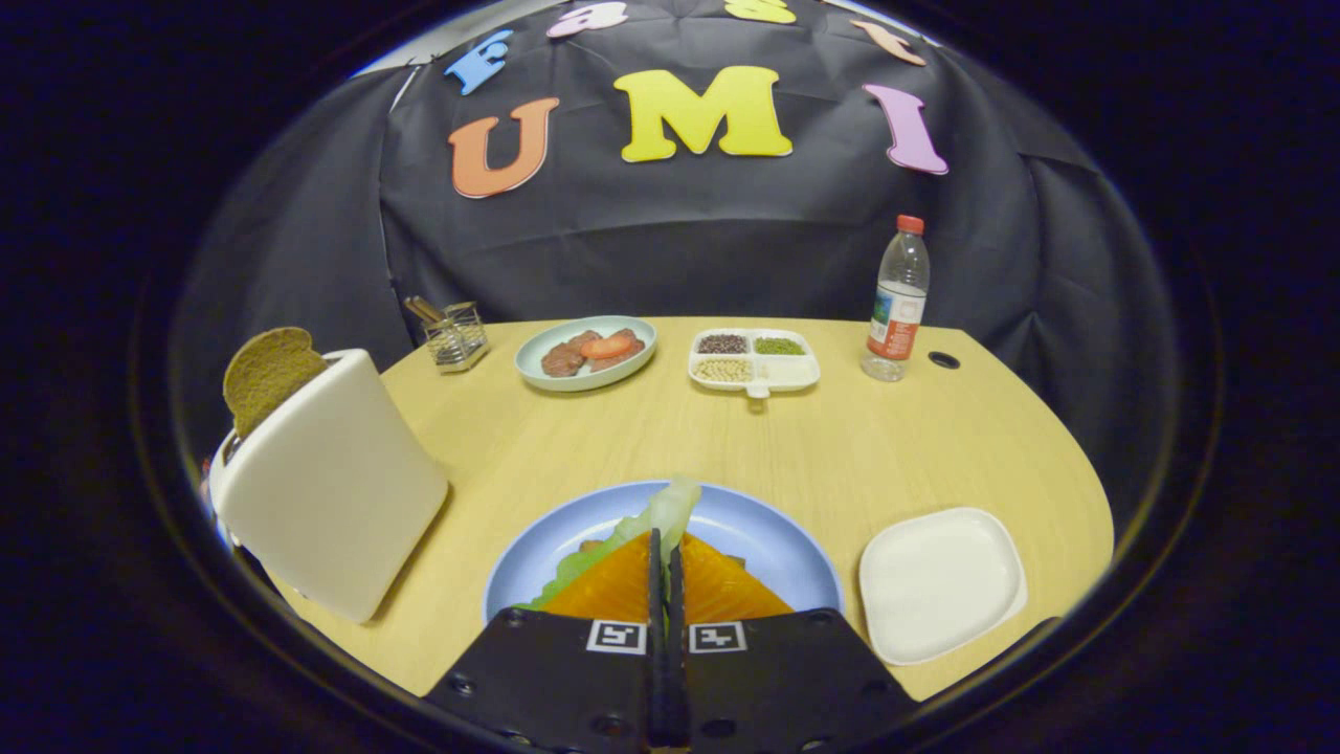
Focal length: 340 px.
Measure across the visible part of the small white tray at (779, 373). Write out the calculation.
Actual size ≈ 16.7 cm
Opposite edges: (688, 361), (818, 365)
Size in pixels = √((818 − 688)² + (365 − 361)²) = 130 px
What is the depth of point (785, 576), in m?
0.163
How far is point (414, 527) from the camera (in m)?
0.180
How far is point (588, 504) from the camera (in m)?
0.208
